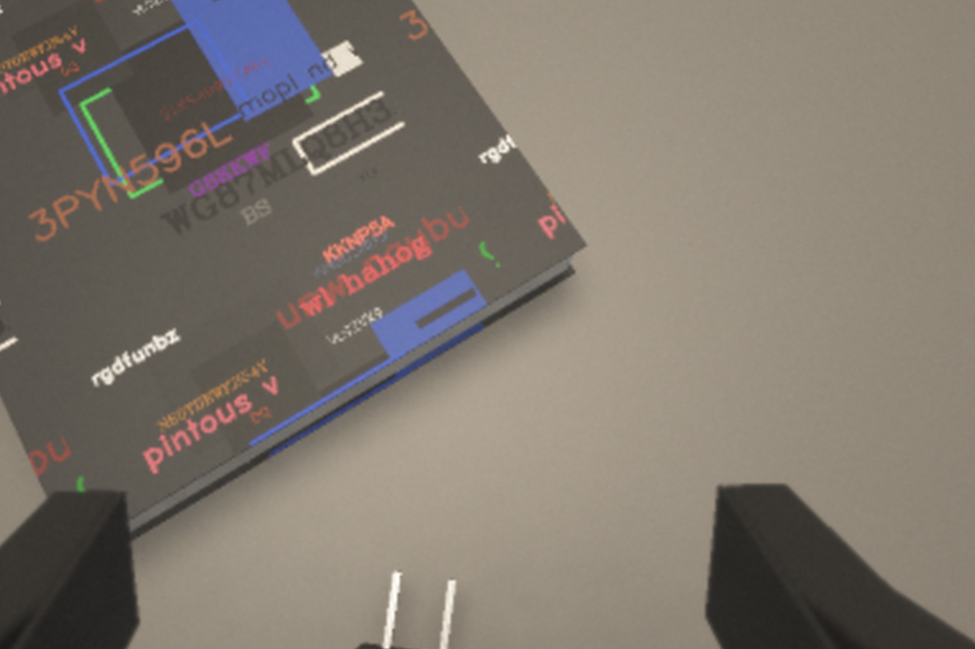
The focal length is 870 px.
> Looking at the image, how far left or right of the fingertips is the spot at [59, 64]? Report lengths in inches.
Roughly 4 inches to the left for the spot at [59, 64].
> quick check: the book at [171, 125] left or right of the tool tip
For the book at [171, 125], it's left.
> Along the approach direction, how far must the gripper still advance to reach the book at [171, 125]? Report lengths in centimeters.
About 14 centimeters, forward only.
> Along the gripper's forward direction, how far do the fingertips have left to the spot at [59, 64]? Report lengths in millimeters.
Still 152 millimeters.
